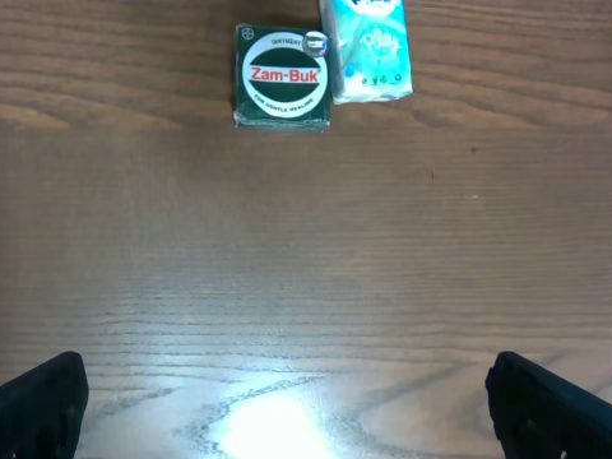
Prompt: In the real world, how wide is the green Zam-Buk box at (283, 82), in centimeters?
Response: It measures about 6.0 centimeters.

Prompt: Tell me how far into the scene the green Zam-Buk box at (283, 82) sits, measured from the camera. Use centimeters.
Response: Roughly 27.0 centimeters.

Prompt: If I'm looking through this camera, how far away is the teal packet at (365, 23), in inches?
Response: Roughly 10.5 inches from the viewpoint.

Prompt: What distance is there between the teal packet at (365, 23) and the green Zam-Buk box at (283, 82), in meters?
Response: I get 0.065 meters.

